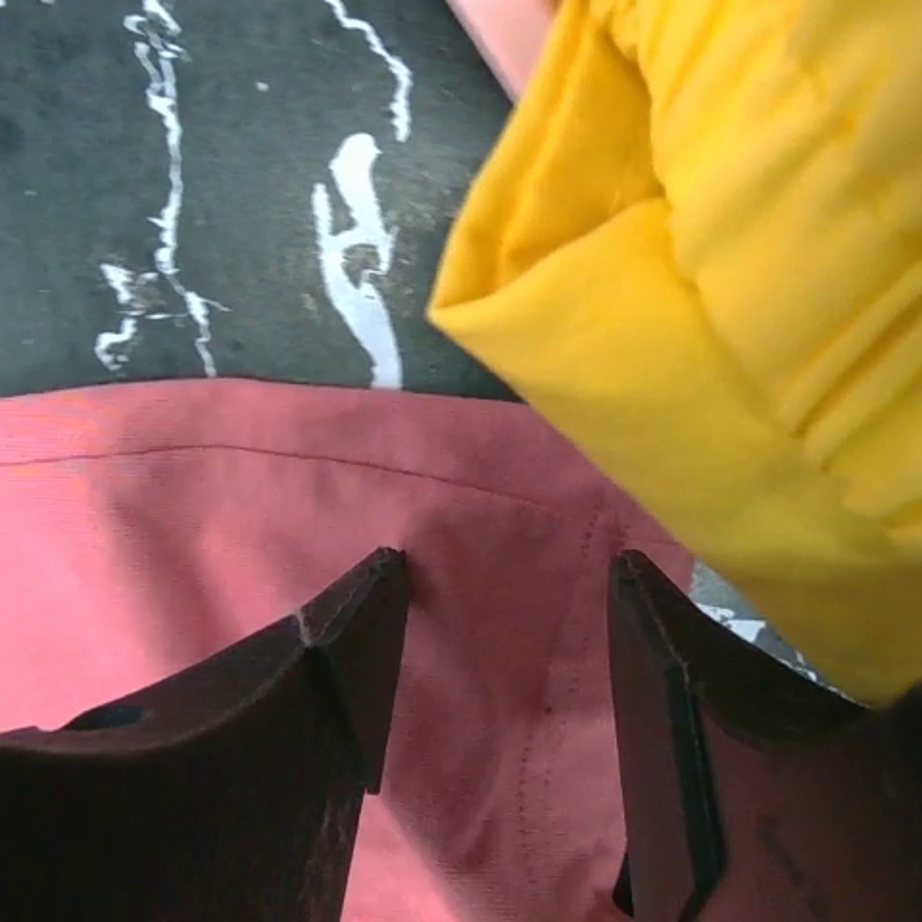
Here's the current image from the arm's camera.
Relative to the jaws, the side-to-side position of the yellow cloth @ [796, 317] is 28 millimetres right.
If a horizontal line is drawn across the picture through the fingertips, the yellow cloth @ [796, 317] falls above it.
